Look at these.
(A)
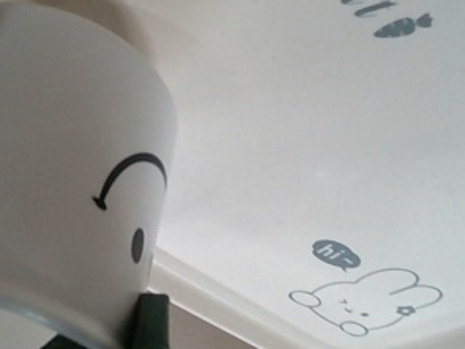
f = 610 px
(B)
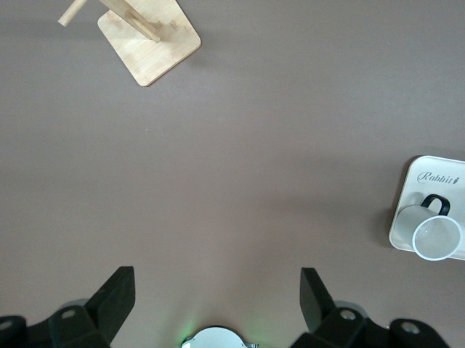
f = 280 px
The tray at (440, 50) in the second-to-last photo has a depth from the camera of 7.9 inches.
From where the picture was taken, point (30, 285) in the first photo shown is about 4.6 inches away.
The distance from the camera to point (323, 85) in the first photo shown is 8.4 inches.
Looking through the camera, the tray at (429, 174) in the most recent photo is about 24.0 inches away.
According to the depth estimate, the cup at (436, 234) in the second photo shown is 24.0 inches from the camera.
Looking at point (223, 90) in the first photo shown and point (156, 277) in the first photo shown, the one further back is point (156, 277) in the first photo shown.
